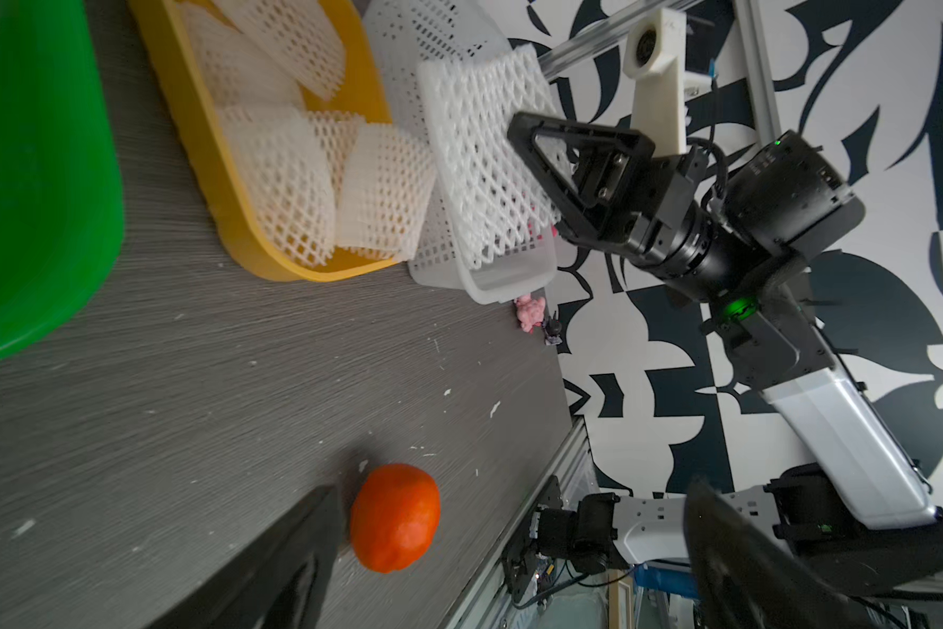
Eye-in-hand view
1. In the camera image, which side of the gripper is the orange at (396, 507) on: left or right?
left
2. For the gripper to distance itself from the yellow tub at (361, 94), does it need to move left or right?
right
3. If someone slid the orange at (396, 507) over to the yellow tub at (361, 94), would it travel up or down in the frame?
up
